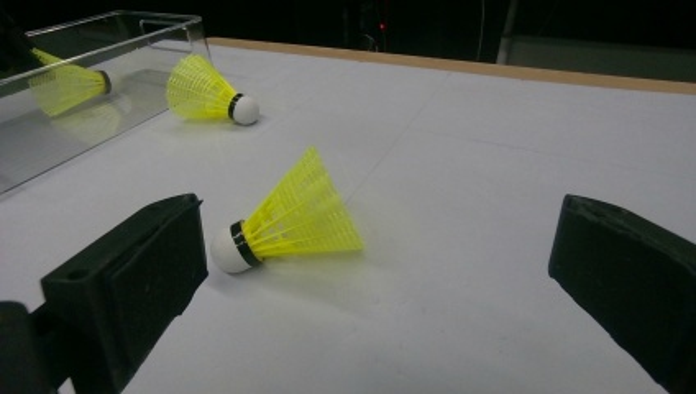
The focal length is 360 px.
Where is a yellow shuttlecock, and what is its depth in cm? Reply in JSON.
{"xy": [64, 86], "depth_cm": 28.8}
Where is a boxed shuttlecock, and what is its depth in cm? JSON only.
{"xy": [86, 68], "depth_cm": 29.6}
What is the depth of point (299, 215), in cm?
18.8
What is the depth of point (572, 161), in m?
0.27
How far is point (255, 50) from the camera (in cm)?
53.6
